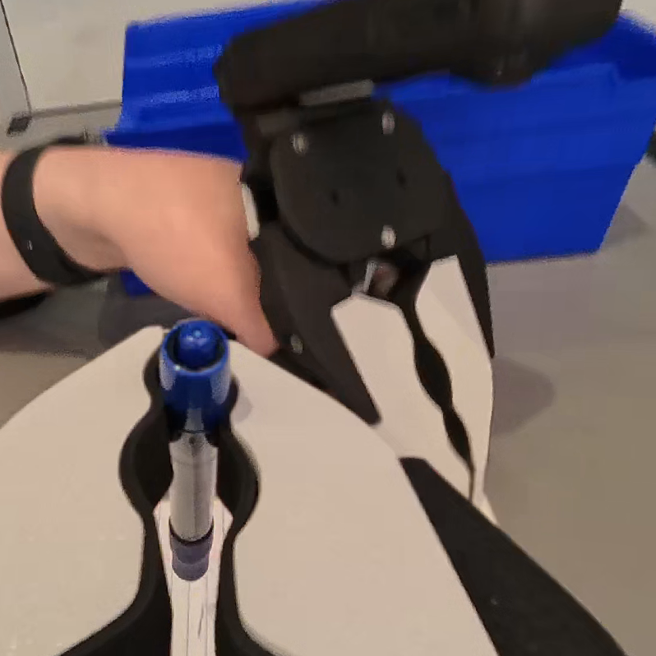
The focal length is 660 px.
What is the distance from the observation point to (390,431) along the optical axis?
22.4 centimetres

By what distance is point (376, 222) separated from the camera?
0.772ft

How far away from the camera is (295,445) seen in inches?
3.75

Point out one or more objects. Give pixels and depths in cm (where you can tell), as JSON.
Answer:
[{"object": "blue pen", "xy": [188, 487]}, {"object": "blue bin", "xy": [542, 163], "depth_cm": 36.3}]

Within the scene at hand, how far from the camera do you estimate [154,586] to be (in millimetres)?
68

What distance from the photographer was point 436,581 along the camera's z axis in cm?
7.7
